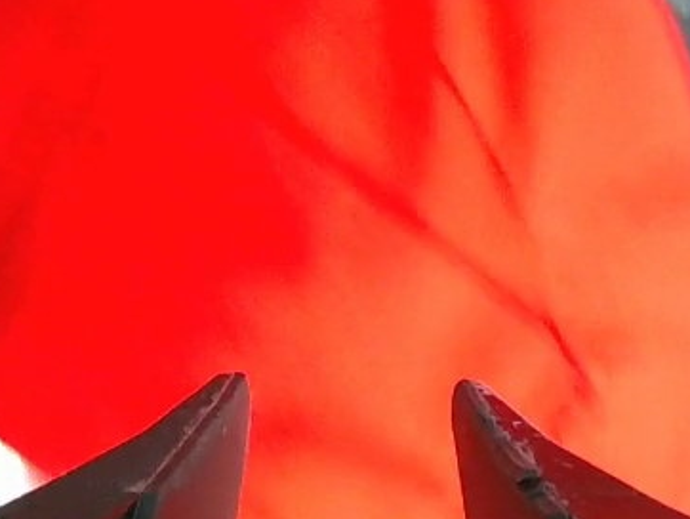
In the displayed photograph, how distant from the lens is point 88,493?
86 millimetres

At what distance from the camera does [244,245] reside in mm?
184

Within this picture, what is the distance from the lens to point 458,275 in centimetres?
22.6

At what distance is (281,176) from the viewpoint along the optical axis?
18.4 centimetres

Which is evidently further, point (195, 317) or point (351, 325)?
point (351, 325)

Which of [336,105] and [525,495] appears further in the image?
[336,105]

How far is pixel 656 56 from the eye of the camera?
248 mm

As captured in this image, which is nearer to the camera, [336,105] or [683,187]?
[336,105]

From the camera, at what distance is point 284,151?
0.601 feet

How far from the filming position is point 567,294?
25.6 cm

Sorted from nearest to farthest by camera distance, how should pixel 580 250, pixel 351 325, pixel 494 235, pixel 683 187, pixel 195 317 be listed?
pixel 195 317 < pixel 351 325 < pixel 494 235 < pixel 580 250 < pixel 683 187

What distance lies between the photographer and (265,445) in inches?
8.02

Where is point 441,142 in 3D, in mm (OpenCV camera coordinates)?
(27, -32, 209)

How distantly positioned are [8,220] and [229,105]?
54mm

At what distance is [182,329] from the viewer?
0.593ft

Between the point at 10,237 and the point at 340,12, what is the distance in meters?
0.09

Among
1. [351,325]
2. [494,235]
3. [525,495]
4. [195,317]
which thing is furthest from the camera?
[494,235]

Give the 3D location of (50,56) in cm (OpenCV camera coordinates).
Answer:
(-5.8, -4.0, 15.0)

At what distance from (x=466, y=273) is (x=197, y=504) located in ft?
0.46

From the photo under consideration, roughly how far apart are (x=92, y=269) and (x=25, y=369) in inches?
1.03

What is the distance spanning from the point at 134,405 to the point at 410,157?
97 millimetres

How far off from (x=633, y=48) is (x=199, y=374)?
171mm

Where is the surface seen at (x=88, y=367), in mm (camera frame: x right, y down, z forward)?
(-59, 25, 171)
